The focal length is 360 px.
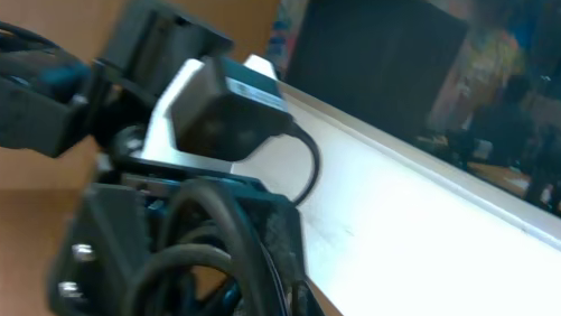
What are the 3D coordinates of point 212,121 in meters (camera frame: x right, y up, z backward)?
(-0.030, 0.016, -0.160)

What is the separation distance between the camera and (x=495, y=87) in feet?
2.370

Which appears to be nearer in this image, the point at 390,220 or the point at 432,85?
the point at 390,220

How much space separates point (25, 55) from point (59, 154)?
6.2 cm

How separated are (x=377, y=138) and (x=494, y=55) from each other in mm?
285

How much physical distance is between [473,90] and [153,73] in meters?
0.728

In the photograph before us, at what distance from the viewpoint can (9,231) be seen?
0.736m

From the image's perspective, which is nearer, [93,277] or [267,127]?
[93,277]

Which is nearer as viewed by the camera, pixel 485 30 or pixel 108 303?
pixel 108 303

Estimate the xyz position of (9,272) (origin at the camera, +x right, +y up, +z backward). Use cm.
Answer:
(-48.0, -20.4, -64.0)

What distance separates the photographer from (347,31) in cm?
108.5

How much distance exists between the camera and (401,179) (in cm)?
69.4

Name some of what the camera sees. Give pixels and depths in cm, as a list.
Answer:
- white ledge (456, 260): 59.9 cm

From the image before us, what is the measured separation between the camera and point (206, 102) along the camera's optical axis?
0.153m

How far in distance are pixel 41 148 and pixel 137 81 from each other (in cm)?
7.0

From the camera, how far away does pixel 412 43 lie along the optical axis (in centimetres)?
89.1

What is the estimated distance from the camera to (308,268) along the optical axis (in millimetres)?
888

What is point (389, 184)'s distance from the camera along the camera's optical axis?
2.345 feet
